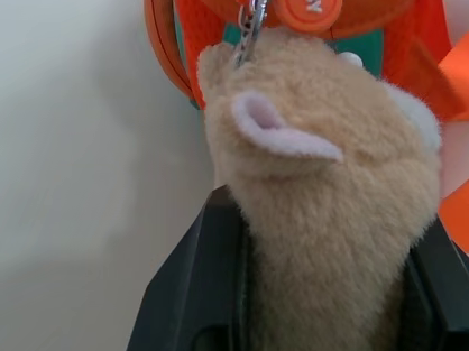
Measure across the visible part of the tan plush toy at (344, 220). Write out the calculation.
Actual span ≈ 2.9 cm
Opposite edges: (252, 235), (437, 205)
Span in the image = √((437 - 252)² + (235 - 205)²) = 187 px
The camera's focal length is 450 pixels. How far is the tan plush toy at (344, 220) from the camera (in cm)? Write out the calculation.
Depth = focal length × actual span / span in the image = 450 × 2.9 / 187 = 7.0 cm
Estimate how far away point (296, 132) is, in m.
0.065
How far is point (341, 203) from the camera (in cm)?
6.4
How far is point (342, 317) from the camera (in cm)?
6.5
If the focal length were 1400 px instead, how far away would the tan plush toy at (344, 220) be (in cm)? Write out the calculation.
Depth = focal length × actual span / span in the image = 1400 × 2.9 / 187 = 21.7 cm
